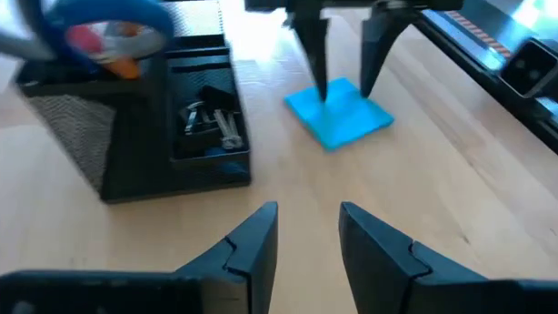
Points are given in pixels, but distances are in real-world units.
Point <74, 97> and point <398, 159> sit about 0.219 meters from each other.
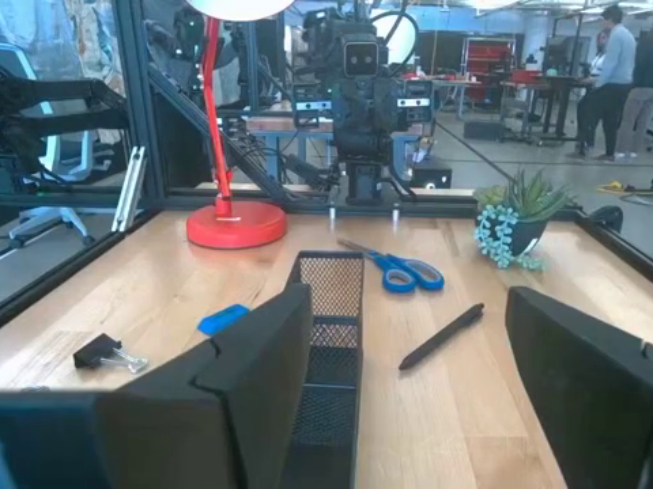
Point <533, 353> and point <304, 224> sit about 0.636 meters from each other.
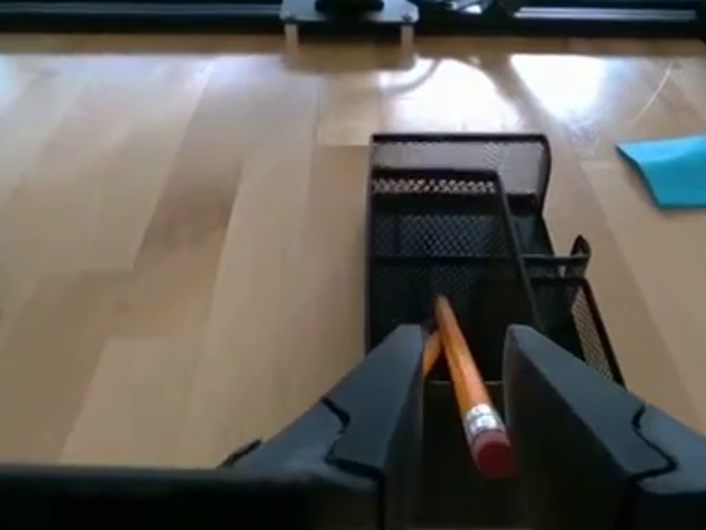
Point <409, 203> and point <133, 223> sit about 0.194 meters from each other.
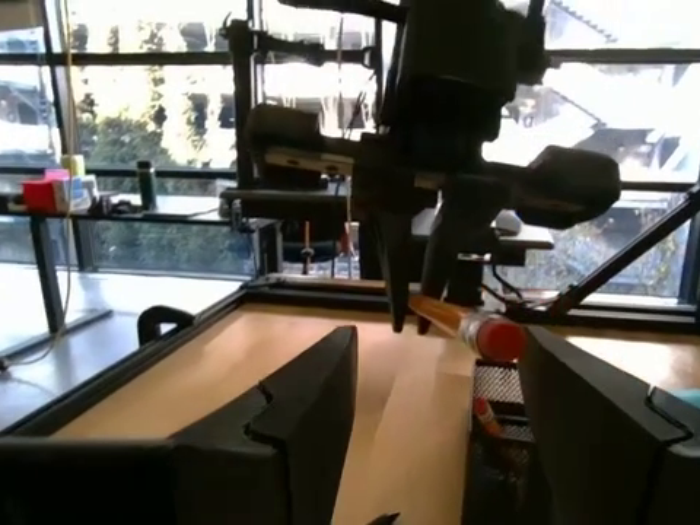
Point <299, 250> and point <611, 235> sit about 1.972 meters from each other.
